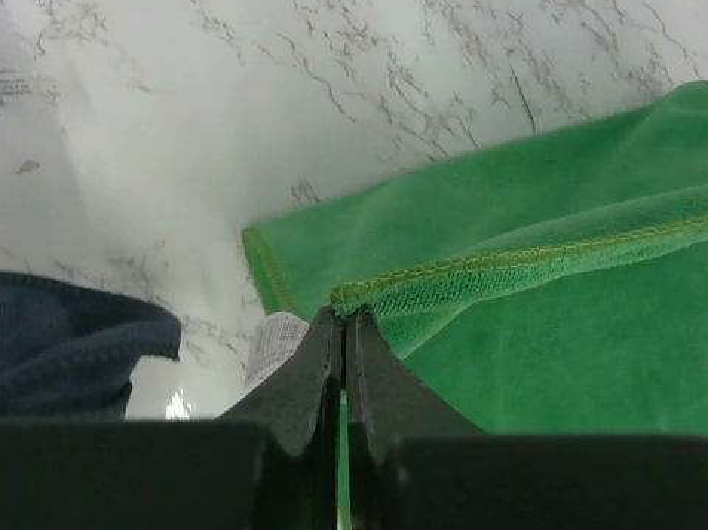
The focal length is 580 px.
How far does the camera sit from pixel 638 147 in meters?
0.344

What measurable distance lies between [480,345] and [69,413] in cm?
22.2

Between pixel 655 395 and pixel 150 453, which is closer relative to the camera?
pixel 150 453

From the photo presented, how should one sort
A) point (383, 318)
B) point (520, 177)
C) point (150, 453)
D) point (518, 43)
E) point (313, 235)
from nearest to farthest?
1. point (150, 453)
2. point (383, 318)
3. point (313, 235)
4. point (520, 177)
5. point (518, 43)

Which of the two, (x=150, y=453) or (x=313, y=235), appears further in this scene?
(x=313, y=235)

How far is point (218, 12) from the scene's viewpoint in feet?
1.111

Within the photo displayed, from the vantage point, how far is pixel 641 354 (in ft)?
1.204

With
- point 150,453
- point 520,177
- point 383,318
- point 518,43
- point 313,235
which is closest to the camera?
point 150,453

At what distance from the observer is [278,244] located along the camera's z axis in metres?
0.323

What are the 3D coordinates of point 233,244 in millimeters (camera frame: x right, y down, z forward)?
(-69, -12, 333)

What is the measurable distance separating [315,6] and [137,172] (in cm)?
14.6

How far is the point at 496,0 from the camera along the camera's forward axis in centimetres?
36.9

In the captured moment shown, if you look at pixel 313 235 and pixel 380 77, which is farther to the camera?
pixel 380 77

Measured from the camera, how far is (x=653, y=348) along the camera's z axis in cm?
36.9

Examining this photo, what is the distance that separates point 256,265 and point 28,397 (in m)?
0.146

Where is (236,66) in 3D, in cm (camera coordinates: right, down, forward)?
(-6.9, -11.8, 33.9)

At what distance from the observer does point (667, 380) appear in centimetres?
36.8

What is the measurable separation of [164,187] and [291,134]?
3.14 inches

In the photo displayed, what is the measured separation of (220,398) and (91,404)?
0.117m

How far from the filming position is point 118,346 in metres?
0.224

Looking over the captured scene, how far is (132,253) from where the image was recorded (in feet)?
1.060

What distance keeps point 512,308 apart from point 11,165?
11.68 inches

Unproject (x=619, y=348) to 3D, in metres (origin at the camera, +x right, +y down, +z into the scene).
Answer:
(0.166, 0.052, 0.364)
